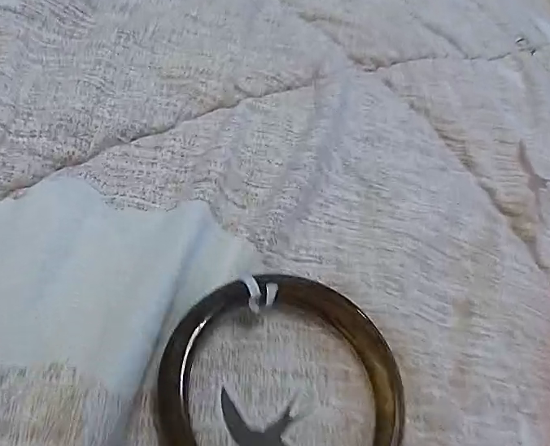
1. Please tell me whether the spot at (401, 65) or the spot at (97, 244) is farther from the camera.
the spot at (401, 65)
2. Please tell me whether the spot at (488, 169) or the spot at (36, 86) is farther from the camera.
the spot at (488, 169)
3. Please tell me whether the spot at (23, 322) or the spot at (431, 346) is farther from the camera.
the spot at (431, 346)
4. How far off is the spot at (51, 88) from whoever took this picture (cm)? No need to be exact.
16 cm
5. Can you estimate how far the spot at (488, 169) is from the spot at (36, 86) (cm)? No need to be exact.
21 cm
